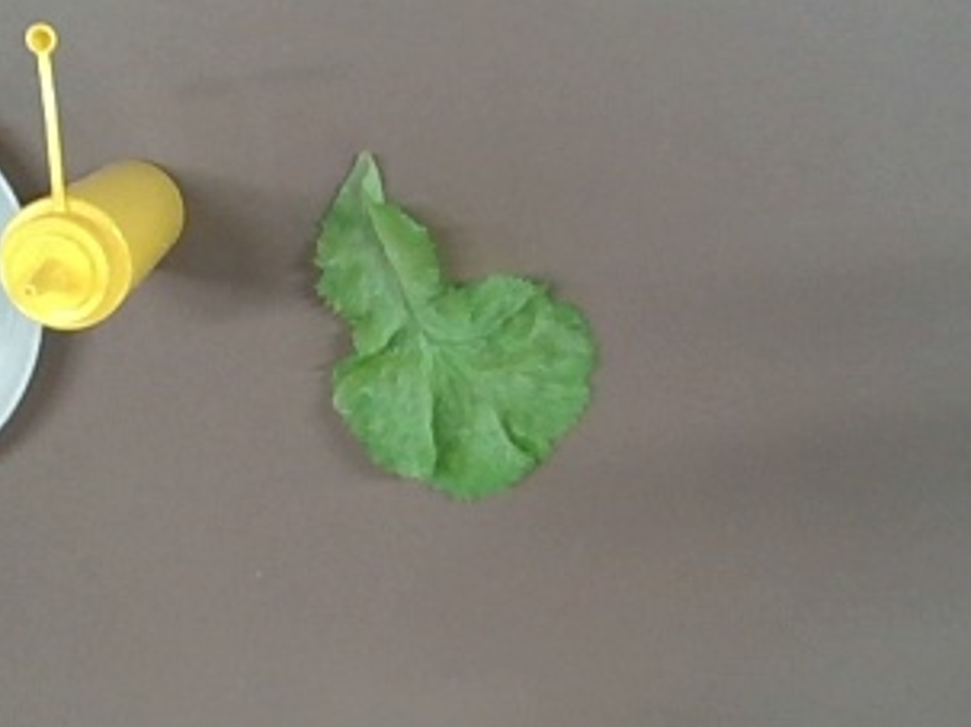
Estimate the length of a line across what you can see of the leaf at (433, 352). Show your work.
Actual size ≈ 14.1 cm
Endpoints: (319, 268), (556, 444)
Apparent size = √((556 − 319)² + (444 − 268)²) = 295 px
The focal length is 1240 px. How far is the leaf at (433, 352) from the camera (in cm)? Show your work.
Depth = focal length × actual size ÷ apparent size = 1240 × 14.1 ÷ 295 = 59.3 cm
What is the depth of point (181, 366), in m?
0.59
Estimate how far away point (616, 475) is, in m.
0.61
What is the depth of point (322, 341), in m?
0.59
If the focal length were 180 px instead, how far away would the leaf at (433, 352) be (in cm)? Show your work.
Depth = focal length × actual size ÷ apparent size = 180 × 14.1 ÷ 295 = 8.6 cm
